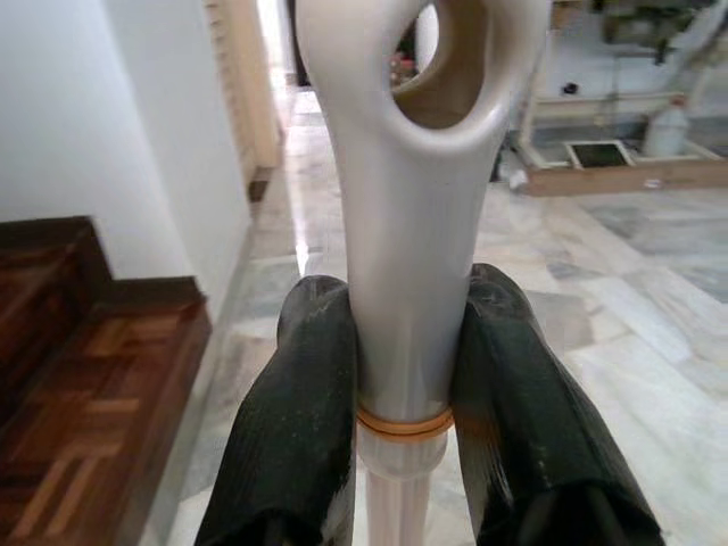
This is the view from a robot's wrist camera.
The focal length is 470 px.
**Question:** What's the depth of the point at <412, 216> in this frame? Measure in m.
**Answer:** 0.064 metres

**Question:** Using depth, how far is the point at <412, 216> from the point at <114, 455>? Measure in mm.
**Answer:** 859 millimetres

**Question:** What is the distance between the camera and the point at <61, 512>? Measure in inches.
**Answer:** 27.0 inches

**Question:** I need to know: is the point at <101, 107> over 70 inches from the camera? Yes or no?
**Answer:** no

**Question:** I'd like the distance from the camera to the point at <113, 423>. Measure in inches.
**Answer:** 31.0 inches

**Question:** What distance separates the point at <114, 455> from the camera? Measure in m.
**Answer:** 0.749 metres

